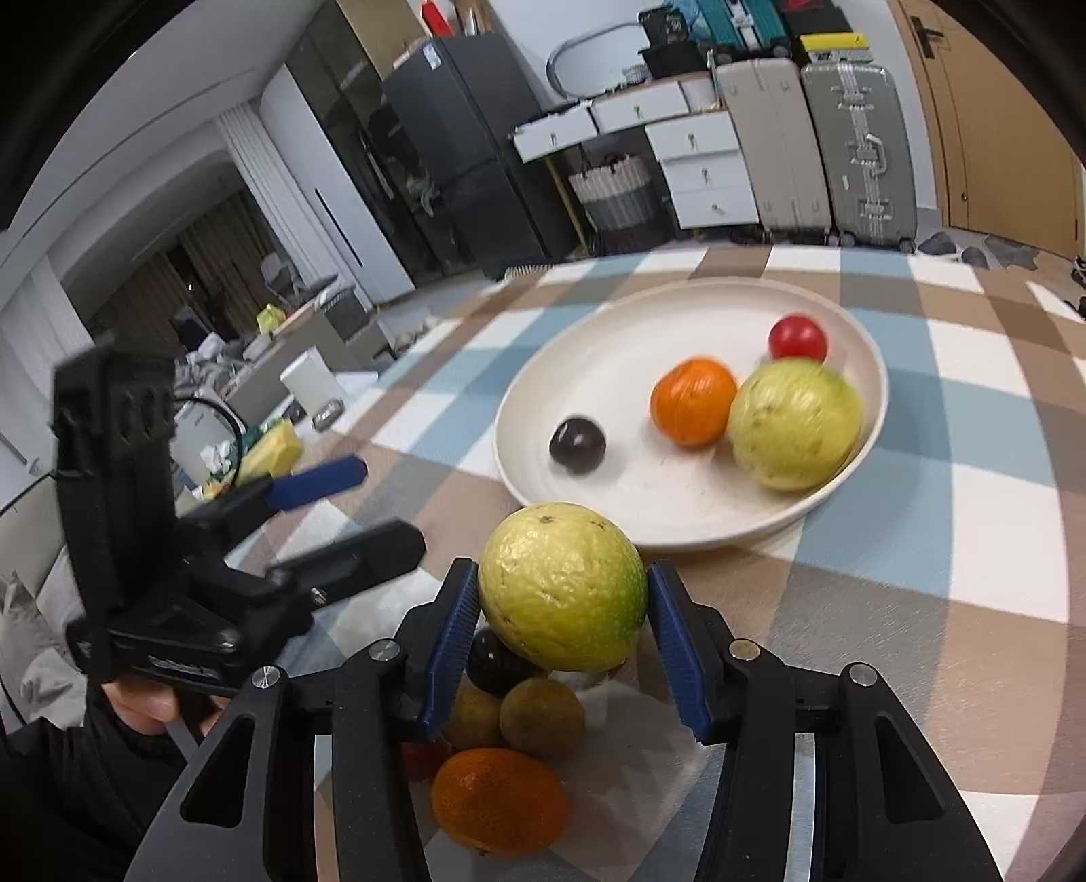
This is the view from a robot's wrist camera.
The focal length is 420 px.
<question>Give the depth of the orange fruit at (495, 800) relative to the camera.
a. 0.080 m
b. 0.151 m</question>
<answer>a</answer>
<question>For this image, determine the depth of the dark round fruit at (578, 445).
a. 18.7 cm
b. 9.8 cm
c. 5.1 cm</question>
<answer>a</answer>
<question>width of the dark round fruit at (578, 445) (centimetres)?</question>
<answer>2.5 cm</answer>
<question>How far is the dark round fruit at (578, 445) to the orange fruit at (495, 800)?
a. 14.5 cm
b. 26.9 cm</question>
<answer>a</answer>
